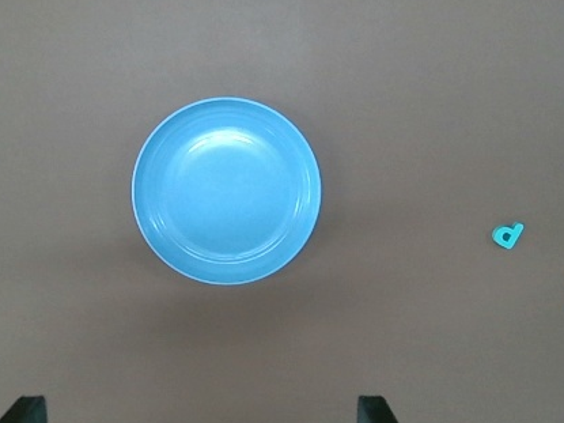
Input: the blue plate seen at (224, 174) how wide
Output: 19.5 cm
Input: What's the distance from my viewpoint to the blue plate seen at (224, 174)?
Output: 56.4 cm
